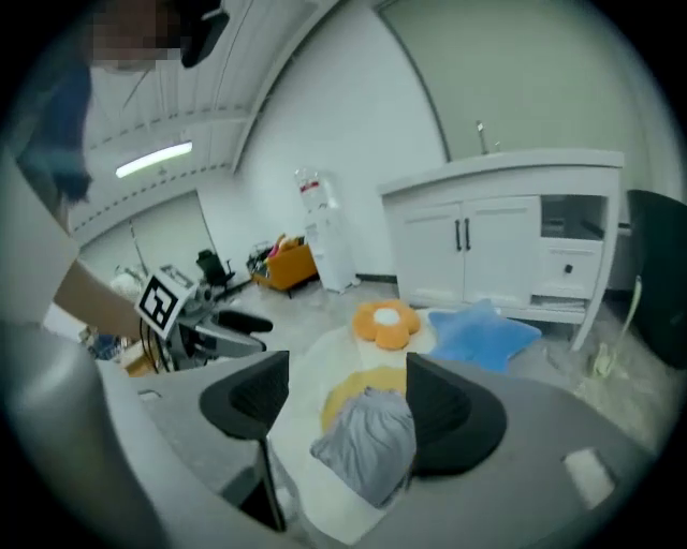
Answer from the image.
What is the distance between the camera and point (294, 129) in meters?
1.39 m.
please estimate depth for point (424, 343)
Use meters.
0.55 m.
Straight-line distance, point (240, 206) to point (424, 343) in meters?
4.07 m.
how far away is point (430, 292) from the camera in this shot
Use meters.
0.75 m.
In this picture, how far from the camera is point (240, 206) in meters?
3.11 m.
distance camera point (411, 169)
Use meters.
0.95 m.
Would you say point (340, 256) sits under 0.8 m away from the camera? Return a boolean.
False
